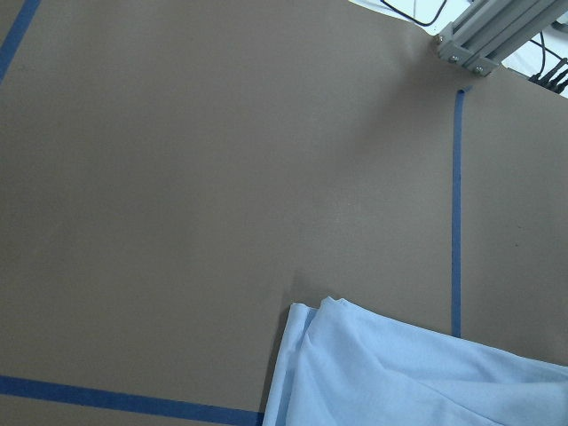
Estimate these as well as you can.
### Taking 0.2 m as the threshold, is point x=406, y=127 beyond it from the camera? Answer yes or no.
yes

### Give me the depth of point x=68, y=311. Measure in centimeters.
Looks like 26.7 cm.

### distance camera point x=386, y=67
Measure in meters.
Point x=386, y=67 sits about 0.421 m away.

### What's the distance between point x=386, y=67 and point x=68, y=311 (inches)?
~14.1 in

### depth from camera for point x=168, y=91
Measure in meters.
That's 0.334 m.

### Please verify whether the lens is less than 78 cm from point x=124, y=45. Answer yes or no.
yes

